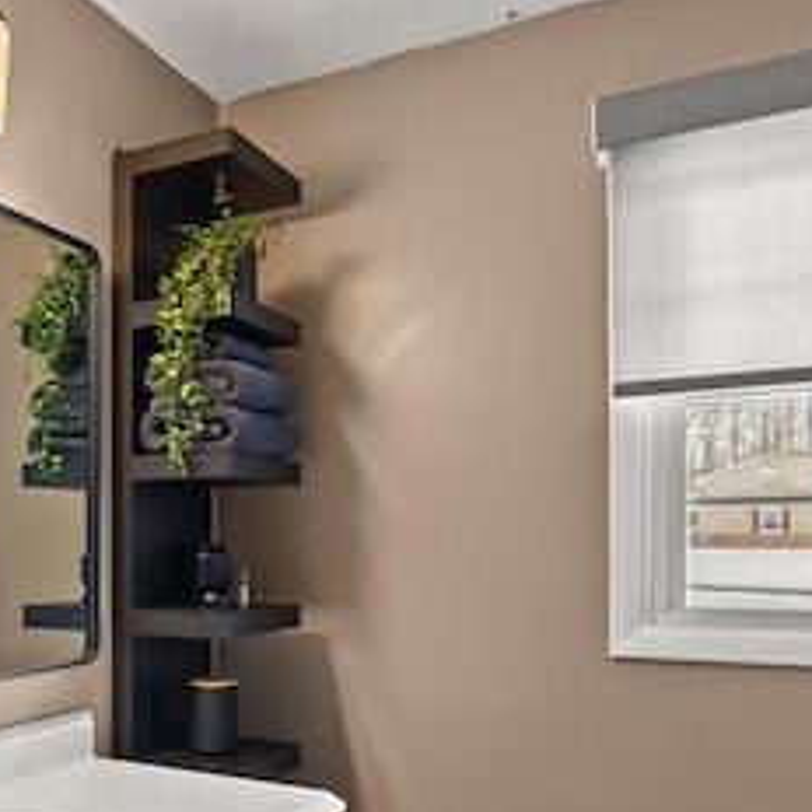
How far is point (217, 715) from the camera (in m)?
1.93
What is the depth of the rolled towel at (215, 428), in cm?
181.2
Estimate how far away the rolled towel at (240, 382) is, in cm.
180.4
